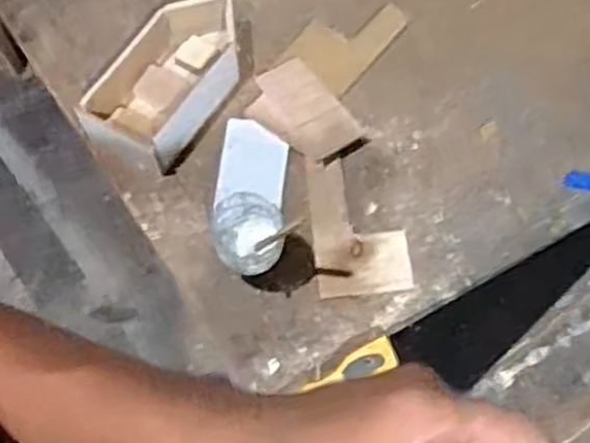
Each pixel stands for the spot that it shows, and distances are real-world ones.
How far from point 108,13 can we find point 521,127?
19.15 inches

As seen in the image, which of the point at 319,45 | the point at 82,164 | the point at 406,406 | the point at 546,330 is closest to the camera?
the point at 406,406

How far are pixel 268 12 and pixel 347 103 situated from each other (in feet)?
0.519

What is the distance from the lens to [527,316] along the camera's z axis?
2.425 feet

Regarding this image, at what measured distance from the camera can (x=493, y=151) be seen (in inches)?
32.38

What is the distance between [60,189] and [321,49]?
38.41 inches

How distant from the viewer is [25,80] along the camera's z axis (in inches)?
69.36

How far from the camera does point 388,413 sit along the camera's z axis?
0.279 meters

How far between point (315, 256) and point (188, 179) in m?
0.155

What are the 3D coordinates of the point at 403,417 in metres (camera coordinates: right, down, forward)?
(0.039, 0.071, 0.278)

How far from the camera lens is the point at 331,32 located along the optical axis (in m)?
0.893

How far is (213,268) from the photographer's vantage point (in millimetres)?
774

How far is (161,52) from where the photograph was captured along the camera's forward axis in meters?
0.850

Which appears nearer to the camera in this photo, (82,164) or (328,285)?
(328,285)

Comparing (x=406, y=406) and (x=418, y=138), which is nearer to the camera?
(x=406, y=406)

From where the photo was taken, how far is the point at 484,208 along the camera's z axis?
0.785 metres

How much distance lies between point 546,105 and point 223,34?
0.365 meters

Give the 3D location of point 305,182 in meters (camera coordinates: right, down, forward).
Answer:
(0.011, -0.040, 0.802)

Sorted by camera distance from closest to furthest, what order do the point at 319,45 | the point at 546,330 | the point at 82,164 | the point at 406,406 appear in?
the point at 406,406 < the point at 546,330 < the point at 319,45 < the point at 82,164

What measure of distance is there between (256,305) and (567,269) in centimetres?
30.7

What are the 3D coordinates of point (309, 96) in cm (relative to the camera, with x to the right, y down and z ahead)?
(1.5, -13.1, 82.5)

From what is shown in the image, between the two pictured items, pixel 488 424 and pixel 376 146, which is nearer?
pixel 488 424

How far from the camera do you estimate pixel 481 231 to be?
77.3 centimetres
